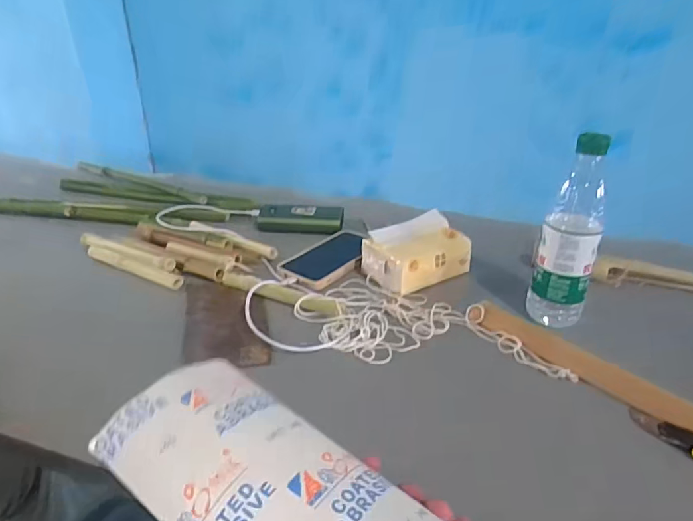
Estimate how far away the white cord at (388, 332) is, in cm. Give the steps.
Opposite edges: (247, 321), (570, 371)
Physical size ~ 39.8 cm
Apparent size = sqrt((570 - 247)**2 + (371 - 321)**2) = 327 px
Focal length ~ 490 px
Distance from the camera = focal length * physical size / apparent size = 490 * 39.8 / 327 = 59.6 cm
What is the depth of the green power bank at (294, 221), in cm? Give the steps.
Opposite edges: (256, 217), (343, 221)
Physical size ~ 15.0 cm
Apparent size = sqrt((343 - 256)**2 + (221 - 217)**2) = 87 px
Distance from the camera = focal length * physical size / apparent size = 490 * 15.0 / 87 = 84.5 cm
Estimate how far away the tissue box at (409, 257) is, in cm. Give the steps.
Opposite edges: (362, 271), (467, 235)
Physical size ~ 15.6 cm
Apparent size = sqrt((467 - 362)**2 + (271 - 235)**2) = 111 px
Distance from the camera = focal length * physical size / apparent size = 490 * 15.6 / 111 = 68.9 cm
